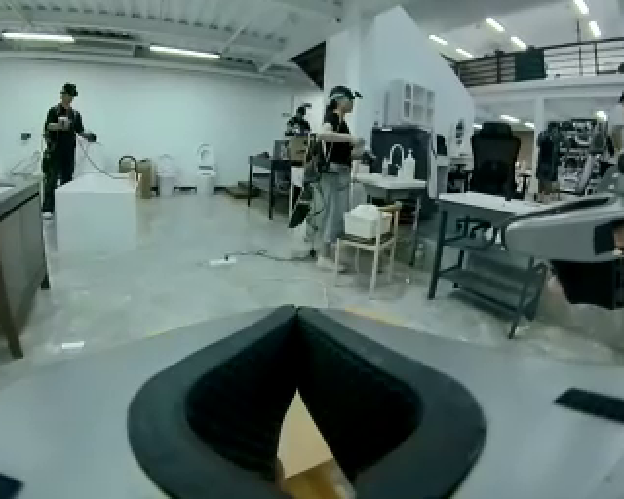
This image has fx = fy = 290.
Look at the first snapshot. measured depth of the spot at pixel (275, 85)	526 cm
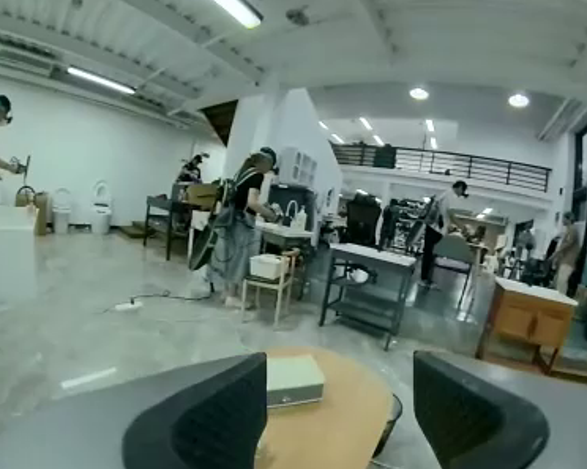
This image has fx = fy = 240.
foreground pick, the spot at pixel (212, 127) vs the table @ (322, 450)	The table @ (322, 450)
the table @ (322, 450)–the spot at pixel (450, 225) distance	323 cm
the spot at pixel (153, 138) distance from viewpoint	471 cm
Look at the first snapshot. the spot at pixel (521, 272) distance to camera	186 cm
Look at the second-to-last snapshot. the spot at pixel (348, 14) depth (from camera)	271 cm
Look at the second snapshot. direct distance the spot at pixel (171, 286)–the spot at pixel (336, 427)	242 cm
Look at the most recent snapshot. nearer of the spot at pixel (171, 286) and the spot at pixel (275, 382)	The spot at pixel (275, 382)
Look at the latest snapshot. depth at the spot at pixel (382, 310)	211 cm
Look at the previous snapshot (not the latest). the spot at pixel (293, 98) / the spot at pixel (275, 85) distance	48 cm
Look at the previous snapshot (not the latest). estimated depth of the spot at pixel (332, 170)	226 cm
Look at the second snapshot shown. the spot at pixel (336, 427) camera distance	54 cm
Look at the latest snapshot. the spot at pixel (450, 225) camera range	282 cm
